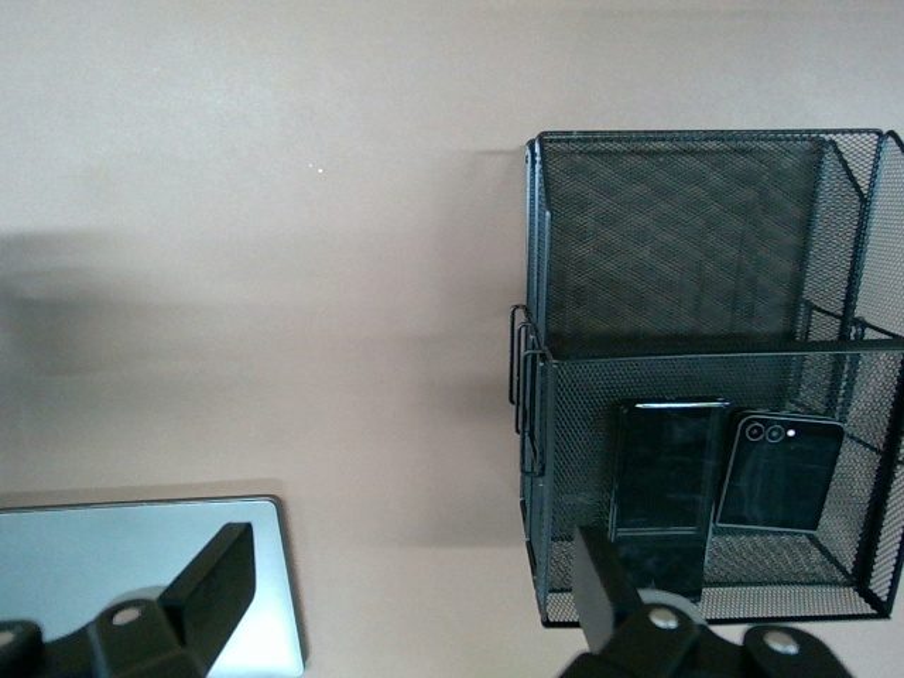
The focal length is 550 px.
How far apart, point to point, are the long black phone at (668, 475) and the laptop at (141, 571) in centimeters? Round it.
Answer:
51
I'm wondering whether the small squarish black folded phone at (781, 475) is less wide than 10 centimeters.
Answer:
yes
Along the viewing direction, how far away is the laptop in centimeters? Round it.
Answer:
54
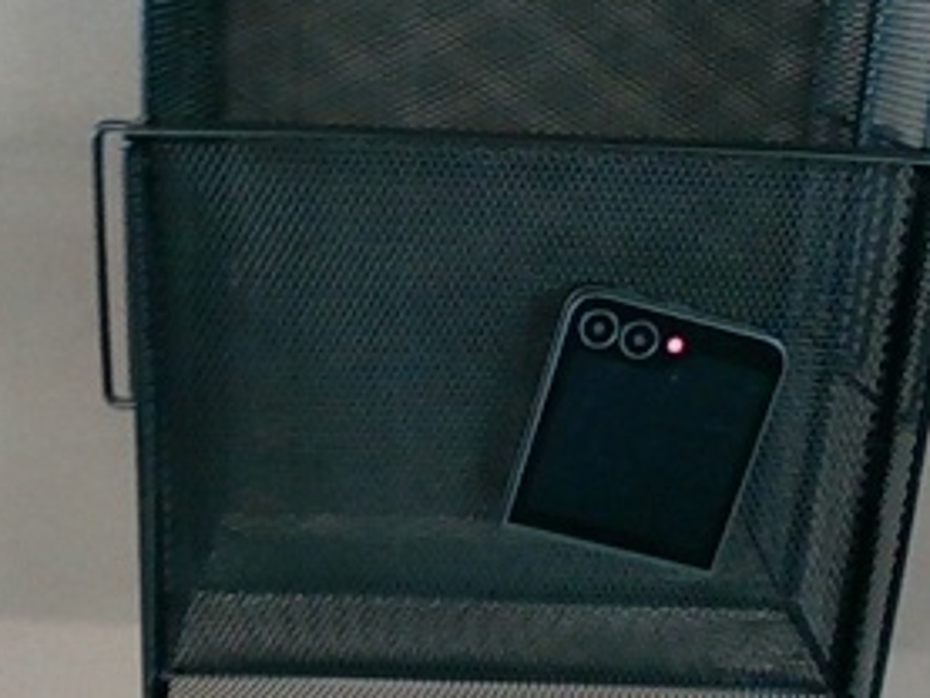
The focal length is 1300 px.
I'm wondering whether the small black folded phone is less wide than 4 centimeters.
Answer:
no
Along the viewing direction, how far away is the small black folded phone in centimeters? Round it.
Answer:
41
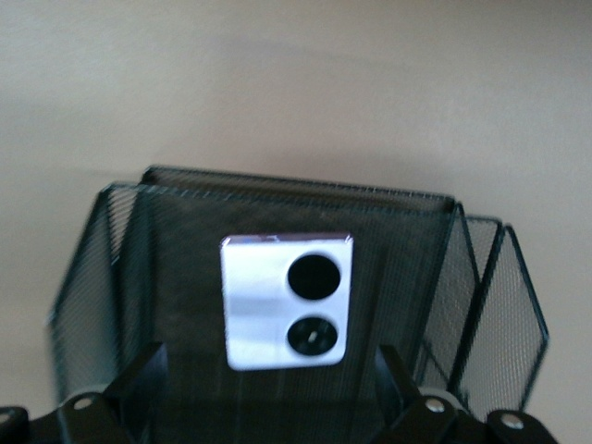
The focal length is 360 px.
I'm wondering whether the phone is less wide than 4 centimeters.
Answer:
no
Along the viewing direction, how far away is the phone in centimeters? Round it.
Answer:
21
